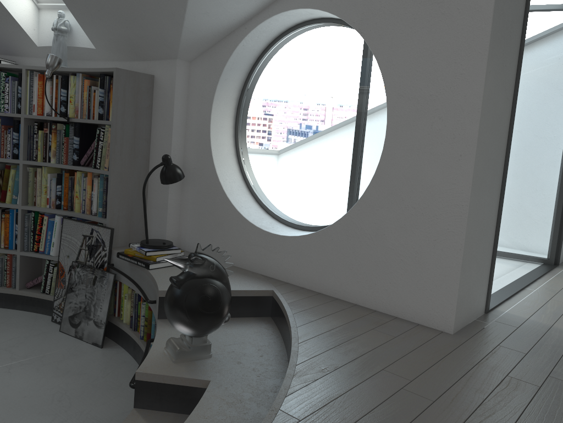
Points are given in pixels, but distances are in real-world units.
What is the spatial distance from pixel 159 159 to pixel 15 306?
182 centimetres

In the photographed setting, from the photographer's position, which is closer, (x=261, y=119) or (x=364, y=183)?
(x=261, y=119)

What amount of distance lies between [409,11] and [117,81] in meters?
2.16

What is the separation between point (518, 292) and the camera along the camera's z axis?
11.4 feet

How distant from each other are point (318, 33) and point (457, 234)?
32155 mm

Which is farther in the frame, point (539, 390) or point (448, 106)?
point (448, 106)

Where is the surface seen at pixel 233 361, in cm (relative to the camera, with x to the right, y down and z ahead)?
(-24, 81, 239)

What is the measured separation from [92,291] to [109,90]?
5.03 ft

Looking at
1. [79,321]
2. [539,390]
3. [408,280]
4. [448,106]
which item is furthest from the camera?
[79,321]

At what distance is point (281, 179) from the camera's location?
23.7m

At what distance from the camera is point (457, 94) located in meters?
2.48

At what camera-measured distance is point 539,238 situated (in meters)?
24.1

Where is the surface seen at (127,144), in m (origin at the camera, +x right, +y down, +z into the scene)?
(-1.19, -0.40, 3.76)

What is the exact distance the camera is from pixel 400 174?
2691 mm

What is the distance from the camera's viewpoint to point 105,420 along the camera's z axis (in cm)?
270

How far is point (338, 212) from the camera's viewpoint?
23.1 meters

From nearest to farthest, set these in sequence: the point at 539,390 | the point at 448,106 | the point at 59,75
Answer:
the point at 539,390 < the point at 448,106 < the point at 59,75

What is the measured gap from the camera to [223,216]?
3601mm

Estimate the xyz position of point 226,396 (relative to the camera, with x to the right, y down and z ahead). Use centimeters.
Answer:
(-23, 84, 205)

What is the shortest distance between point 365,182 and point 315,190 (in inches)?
670

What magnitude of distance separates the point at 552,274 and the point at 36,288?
447 cm

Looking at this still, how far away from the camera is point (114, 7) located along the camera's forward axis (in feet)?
11.3
